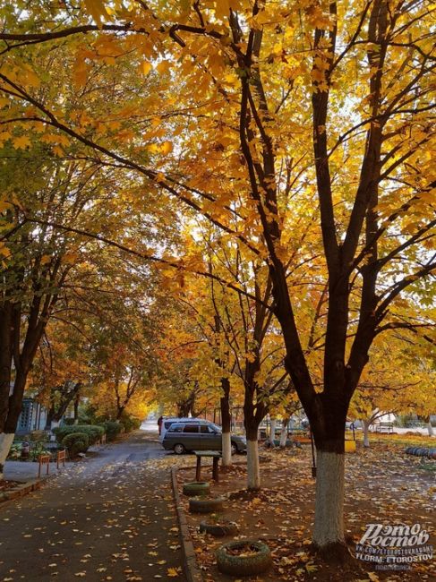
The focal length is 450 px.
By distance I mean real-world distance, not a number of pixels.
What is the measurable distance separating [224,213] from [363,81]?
315 cm

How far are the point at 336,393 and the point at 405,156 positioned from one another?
310cm

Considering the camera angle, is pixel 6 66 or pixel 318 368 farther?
pixel 318 368

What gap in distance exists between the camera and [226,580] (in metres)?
5.15

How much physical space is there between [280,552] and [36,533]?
4.43 metres

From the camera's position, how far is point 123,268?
43.2ft

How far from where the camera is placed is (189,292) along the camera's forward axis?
565 inches

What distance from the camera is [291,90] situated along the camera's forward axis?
7.61 meters

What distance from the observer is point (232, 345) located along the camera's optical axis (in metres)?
11.2

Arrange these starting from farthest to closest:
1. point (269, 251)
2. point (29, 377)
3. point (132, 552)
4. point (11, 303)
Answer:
point (29, 377) > point (11, 303) > point (132, 552) > point (269, 251)

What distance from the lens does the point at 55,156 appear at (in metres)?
7.24

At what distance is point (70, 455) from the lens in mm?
21688

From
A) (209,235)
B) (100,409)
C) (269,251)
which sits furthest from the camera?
(100,409)

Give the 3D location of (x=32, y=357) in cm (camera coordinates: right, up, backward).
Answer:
(-543, -195, -1320)

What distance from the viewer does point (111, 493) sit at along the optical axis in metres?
12.0

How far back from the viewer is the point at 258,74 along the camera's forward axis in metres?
5.45

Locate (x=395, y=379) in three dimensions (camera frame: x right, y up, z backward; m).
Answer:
(8.22, -4.09, -20.89)

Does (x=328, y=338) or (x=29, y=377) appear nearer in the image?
(x=328, y=338)

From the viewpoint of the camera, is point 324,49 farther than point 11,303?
No

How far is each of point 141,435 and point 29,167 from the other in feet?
143

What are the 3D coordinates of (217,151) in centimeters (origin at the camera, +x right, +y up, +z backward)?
(-1, 147, -477)

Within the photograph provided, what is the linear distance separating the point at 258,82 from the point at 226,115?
3.49 feet

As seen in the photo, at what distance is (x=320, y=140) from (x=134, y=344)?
27.9 feet
